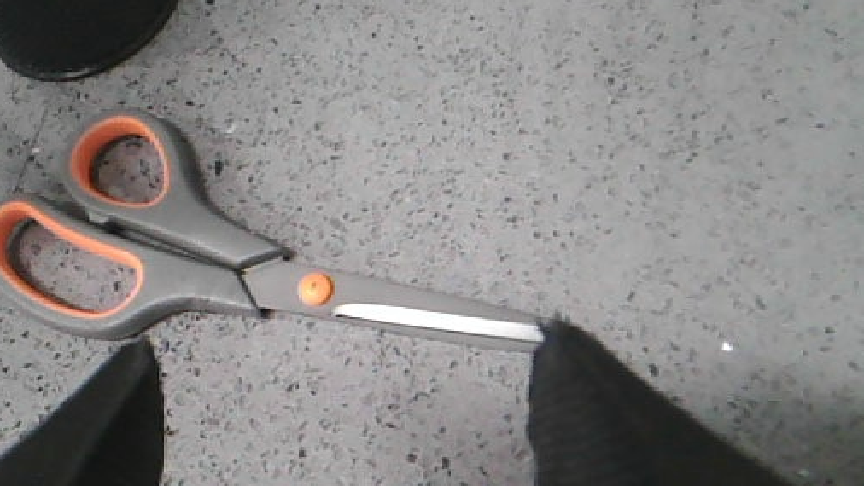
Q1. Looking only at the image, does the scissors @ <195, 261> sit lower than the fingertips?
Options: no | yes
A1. no

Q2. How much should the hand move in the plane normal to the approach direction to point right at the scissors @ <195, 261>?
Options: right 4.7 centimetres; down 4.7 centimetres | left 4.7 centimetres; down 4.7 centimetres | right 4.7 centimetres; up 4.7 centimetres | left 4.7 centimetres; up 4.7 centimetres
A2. left 4.7 centimetres; down 4.7 centimetres

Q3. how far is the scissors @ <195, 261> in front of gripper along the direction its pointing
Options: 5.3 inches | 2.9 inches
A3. 5.3 inches

